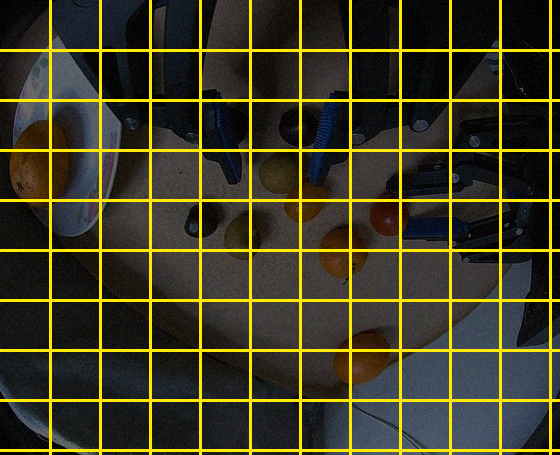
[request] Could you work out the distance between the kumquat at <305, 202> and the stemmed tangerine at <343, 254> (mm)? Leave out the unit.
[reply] 46
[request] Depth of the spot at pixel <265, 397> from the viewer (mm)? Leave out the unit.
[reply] 237
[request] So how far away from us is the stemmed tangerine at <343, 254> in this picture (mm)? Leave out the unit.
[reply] 144
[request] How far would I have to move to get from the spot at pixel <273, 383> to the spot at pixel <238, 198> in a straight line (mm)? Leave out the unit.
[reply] 264
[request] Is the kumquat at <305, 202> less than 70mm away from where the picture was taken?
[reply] no
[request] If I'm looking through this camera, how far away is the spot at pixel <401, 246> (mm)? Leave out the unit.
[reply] 172
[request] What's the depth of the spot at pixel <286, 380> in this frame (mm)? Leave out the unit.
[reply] 260
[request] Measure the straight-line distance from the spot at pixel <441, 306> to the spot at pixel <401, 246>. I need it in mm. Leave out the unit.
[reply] 156
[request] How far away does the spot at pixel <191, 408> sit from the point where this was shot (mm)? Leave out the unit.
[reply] 142
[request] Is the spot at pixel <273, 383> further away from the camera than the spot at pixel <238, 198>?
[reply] yes
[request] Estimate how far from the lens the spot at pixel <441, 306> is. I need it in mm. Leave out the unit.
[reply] 224
